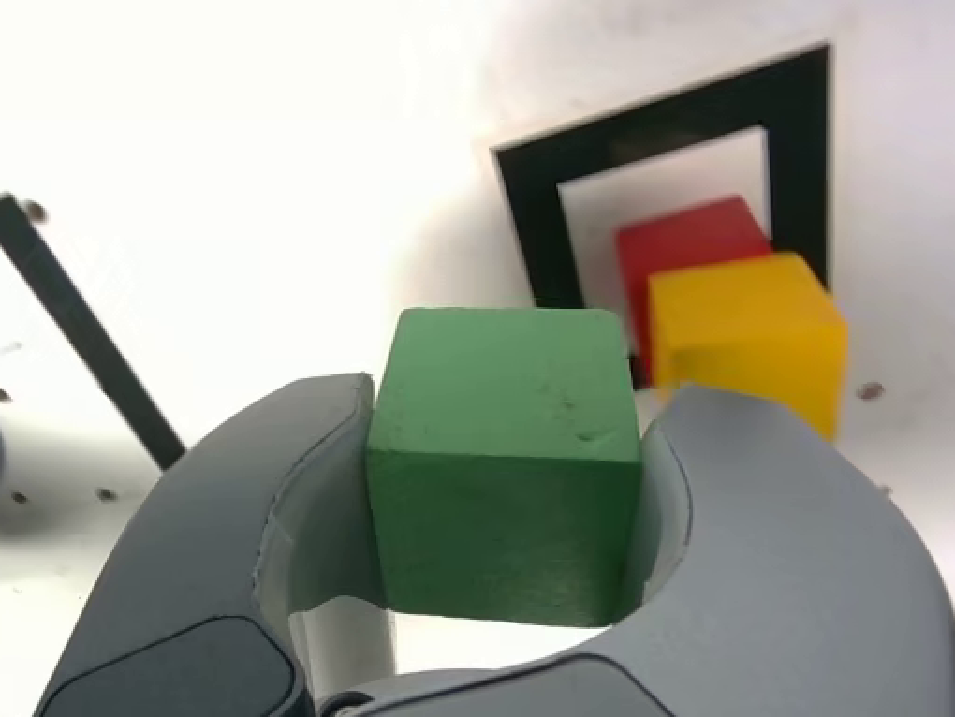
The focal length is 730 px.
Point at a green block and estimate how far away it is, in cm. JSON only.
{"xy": [502, 470], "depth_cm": 10.2}
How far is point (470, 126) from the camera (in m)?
0.23
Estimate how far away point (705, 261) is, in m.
0.21
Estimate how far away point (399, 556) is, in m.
0.12
